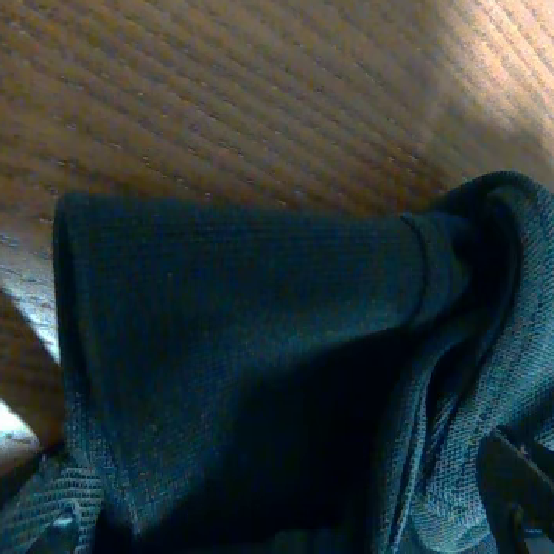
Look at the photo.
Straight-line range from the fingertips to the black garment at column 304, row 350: 20mm.
